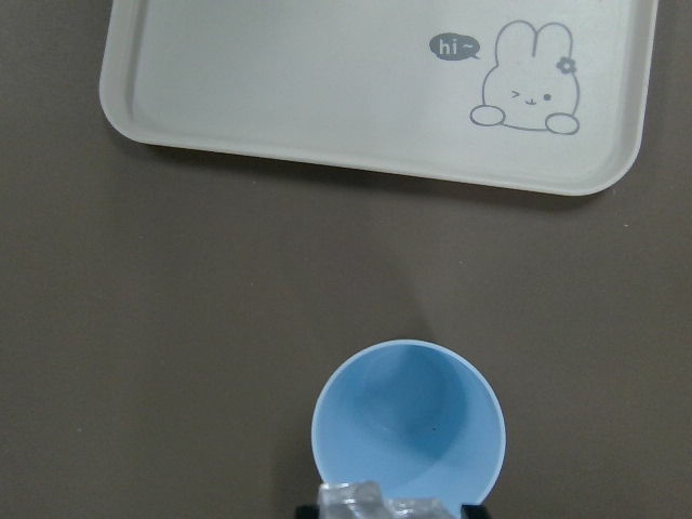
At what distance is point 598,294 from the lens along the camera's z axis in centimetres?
27.5

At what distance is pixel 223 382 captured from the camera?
292 mm

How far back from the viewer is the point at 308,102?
0.965ft

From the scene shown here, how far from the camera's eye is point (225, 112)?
0.30 meters

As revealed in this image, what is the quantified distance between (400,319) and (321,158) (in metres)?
0.10

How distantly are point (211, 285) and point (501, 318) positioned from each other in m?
0.17

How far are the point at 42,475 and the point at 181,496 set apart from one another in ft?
0.29

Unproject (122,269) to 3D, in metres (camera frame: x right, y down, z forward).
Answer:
(-0.135, 0.007, 0.302)

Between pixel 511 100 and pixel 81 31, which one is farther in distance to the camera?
pixel 81 31

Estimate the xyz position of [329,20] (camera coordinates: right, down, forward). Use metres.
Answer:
(-0.011, -0.141, 0.295)

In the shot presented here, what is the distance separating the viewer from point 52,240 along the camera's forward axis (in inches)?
12.07

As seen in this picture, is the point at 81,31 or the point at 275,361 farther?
the point at 81,31

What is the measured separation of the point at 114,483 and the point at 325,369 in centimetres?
14.4

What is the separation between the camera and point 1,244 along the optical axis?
1.016 feet

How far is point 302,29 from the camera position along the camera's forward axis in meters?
0.30

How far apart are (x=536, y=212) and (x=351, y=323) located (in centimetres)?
12.2

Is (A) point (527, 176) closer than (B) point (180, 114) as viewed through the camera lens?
Yes

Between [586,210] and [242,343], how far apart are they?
0.21 meters

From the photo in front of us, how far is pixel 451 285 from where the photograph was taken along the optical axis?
0.28 metres

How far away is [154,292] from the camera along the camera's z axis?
29.9cm

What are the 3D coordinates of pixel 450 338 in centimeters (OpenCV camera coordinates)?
(5.8, 4.6, 28.2)
